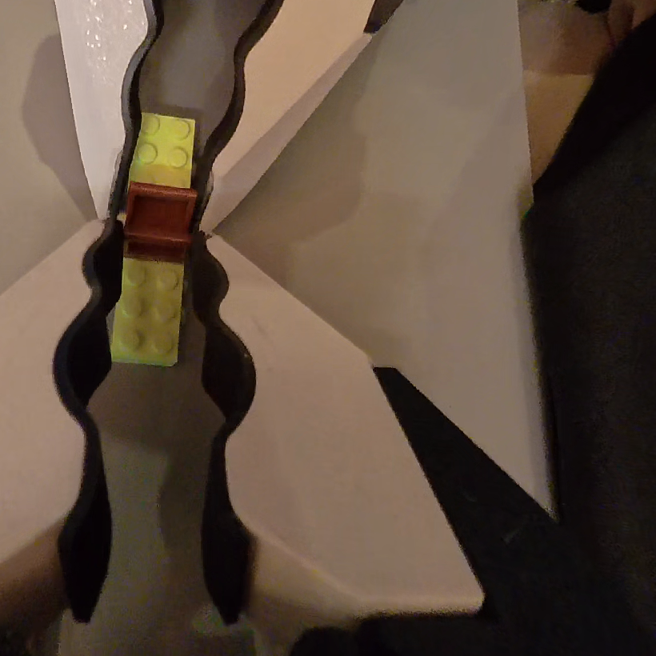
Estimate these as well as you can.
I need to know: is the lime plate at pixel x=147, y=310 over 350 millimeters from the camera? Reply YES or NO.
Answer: NO
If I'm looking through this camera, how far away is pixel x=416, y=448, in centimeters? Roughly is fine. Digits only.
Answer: 9
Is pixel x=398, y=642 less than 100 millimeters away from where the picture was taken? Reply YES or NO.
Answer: YES
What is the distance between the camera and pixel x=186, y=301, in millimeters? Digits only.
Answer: 164
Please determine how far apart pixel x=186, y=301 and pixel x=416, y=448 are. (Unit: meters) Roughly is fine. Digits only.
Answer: 0.09
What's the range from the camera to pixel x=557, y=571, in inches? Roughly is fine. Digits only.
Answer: 3
